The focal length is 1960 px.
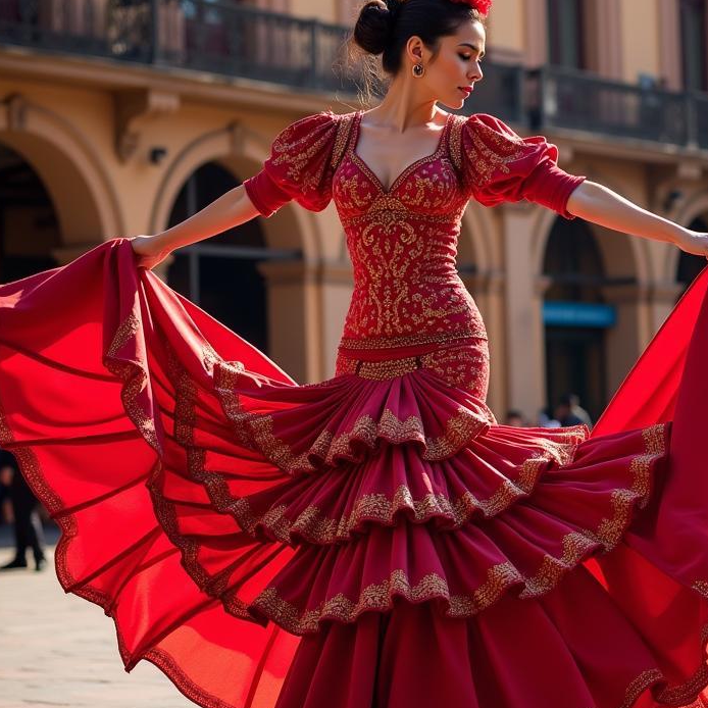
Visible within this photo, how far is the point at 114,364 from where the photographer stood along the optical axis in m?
5.12

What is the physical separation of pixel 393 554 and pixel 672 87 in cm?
2457

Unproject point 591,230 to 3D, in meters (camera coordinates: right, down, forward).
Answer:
(3.44, -1.80, 28.27)

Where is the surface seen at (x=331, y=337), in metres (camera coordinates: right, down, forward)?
(-0.27, -0.20, 22.67)

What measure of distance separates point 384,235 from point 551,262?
2308cm

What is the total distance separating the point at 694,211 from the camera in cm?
2843

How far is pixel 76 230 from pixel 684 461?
1645cm

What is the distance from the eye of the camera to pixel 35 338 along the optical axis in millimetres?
5396

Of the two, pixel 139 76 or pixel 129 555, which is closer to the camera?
pixel 129 555

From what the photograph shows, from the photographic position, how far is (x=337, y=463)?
5016mm

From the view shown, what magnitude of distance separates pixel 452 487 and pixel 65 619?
650 centimetres

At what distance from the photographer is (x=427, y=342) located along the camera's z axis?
203 inches

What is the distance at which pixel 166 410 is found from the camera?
5373mm

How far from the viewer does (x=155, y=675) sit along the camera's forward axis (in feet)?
27.6

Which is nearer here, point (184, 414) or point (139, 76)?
point (184, 414)

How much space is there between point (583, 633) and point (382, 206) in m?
1.30

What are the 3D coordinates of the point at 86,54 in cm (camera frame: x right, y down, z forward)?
(-270, -302, 1975)

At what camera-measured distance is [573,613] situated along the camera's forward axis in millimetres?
4774

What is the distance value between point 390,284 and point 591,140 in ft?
68.9

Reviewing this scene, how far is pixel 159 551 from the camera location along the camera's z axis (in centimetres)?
532

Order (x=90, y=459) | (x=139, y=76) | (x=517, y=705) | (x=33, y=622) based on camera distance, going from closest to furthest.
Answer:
(x=517, y=705), (x=90, y=459), (x=33, y=622), (x=139, y=76)

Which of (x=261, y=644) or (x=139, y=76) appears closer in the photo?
(x=261, y=644)

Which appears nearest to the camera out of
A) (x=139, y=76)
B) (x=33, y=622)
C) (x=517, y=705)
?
(x=517, y=705)
